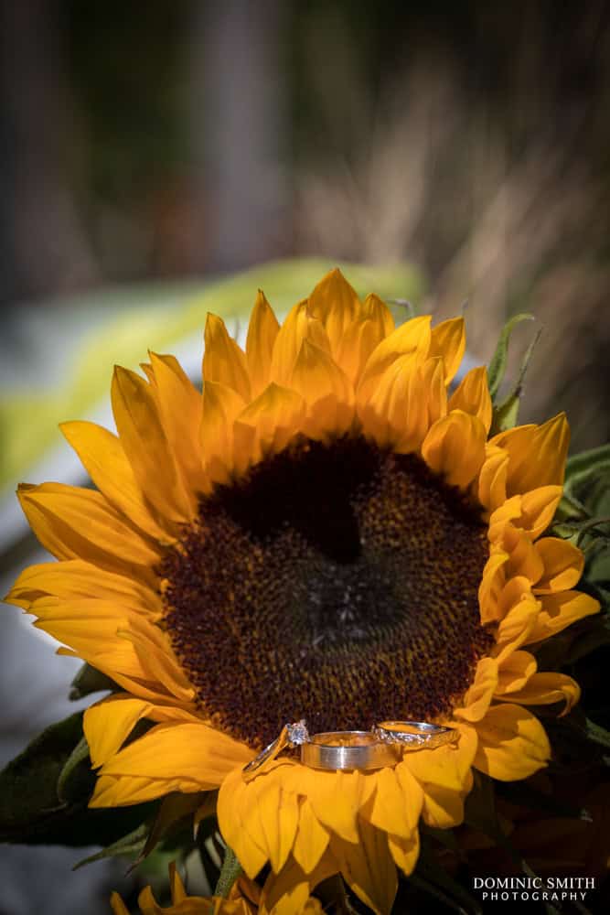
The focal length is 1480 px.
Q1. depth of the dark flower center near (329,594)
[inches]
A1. About 13.7 inches

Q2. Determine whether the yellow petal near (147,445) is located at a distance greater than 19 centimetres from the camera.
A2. Yep

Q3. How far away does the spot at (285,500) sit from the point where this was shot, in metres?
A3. About 0.350 metres

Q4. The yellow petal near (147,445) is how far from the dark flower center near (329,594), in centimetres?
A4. About 5.6 centimetres

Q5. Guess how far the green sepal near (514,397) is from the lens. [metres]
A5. About 0.324 metres

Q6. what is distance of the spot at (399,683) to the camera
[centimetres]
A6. About 32.8 centimetres

